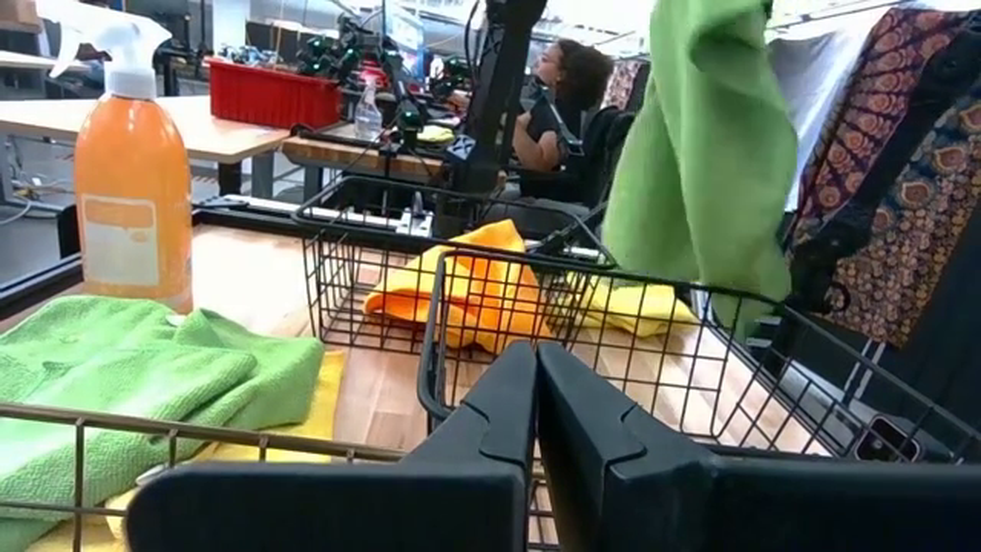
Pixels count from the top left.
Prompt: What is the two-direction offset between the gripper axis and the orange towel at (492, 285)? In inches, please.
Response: Left by 0.5 inches and down by 4.7 inches.

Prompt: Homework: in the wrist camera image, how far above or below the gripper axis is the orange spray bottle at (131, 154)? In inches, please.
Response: Up by 0.6 inches.

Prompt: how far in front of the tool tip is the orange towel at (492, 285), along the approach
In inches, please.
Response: About 14.6 inches.

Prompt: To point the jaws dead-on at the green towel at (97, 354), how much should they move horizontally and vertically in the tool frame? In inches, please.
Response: Left by 11.2 inches and down by 4.3 inches.

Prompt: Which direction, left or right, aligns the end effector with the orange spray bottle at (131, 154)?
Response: Left.

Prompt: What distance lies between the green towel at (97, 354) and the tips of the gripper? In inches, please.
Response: About 14.4 inches.

